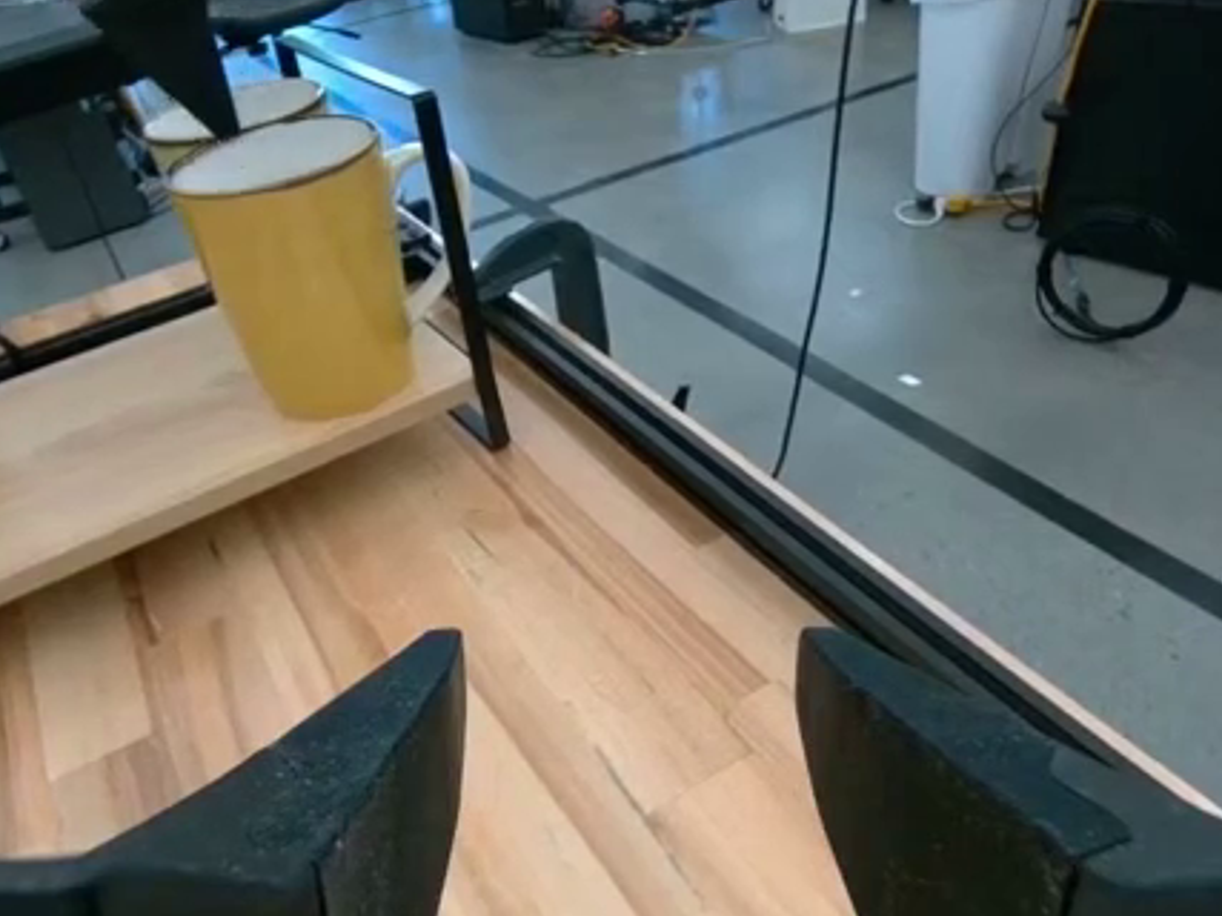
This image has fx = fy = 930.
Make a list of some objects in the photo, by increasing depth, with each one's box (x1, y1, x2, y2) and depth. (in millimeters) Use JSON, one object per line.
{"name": "yellow mug", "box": [169, 114, 449, 418], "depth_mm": 387}
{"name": "black cable", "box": [1033, 206, 1188, 344], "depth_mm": 1956}

